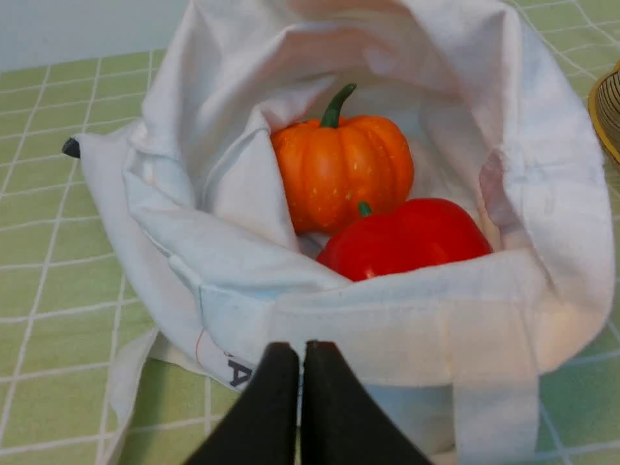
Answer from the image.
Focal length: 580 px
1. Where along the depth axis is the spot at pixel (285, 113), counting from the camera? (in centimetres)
30.5
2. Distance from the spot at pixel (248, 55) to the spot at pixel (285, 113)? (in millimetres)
36
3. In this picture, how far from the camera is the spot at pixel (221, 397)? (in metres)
0.263
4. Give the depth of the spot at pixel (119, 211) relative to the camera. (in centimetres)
31.4
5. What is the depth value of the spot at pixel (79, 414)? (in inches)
10.3
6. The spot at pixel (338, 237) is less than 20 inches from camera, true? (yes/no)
yes
